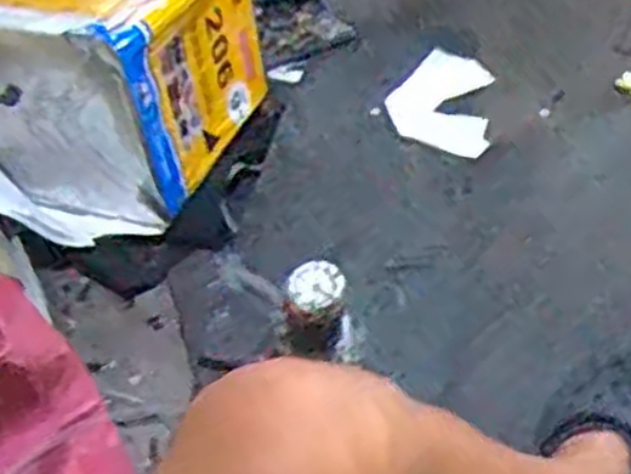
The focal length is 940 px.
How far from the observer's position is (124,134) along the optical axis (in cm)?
100.4

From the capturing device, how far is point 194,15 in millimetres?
981

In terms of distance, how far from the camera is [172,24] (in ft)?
3.12

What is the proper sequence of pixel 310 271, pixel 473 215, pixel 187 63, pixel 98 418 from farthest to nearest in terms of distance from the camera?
1. pixel 473 215
2. pixel 187 63
3. pixel 98 418
4. pixel 310 271

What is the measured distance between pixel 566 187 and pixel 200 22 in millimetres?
473

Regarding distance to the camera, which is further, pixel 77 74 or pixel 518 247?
pixel 518 247

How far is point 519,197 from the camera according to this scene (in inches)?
42.85

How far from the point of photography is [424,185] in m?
1.08

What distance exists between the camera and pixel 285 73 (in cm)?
117.8

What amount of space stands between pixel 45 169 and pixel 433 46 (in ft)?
1.67

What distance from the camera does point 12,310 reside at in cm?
89.9

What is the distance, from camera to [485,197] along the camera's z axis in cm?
107.7

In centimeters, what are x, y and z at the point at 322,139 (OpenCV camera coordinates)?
(0.8, -11.5, 110.8)

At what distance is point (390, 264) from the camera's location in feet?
3.52

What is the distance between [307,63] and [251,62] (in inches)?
2.91

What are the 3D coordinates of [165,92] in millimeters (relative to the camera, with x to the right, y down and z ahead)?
(-155, -149, 982)

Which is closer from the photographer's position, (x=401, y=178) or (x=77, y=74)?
(x=77, y=74)

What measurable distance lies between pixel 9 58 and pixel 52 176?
0.17 m

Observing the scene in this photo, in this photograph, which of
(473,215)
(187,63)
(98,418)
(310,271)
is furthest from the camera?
(473,215)

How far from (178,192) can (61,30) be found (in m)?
0.23

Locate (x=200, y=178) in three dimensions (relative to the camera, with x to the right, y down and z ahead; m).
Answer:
(-0.129, -0.066, 1.064)

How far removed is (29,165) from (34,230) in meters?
0.08

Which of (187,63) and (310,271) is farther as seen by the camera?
(187,63)
